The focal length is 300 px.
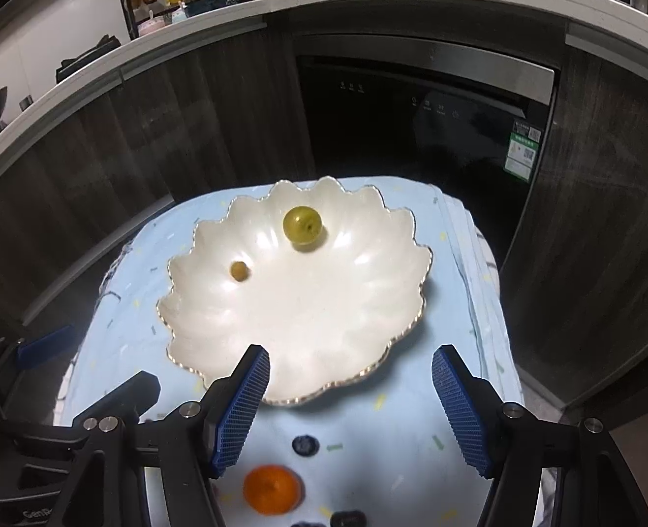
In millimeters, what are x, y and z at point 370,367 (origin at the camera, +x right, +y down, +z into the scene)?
(32, 74, 205)

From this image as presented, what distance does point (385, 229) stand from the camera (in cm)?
33.1

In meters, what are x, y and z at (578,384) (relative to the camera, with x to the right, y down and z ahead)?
(0.527, 0.257, 0.430)

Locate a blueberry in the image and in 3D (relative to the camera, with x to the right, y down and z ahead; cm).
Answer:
(305,444), at (-1.9, 15.4, 22.5)

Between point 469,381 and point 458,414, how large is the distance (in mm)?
11

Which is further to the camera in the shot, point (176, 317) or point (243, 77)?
point (243, 77)

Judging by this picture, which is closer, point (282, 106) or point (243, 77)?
point (243, 77)

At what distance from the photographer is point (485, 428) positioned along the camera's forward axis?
0.209 feet

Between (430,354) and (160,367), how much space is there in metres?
0.302

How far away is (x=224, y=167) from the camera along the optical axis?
0.734 m

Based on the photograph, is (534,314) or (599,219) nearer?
(599,219)

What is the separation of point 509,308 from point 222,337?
1.735 ft

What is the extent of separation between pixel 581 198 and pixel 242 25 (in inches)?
29.50

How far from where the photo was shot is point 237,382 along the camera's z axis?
9.0 centimetres

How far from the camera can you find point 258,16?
0.530 metres

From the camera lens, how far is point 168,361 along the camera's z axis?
1.028ft

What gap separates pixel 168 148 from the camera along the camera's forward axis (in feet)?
1.991

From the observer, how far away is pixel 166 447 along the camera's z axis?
59 mm
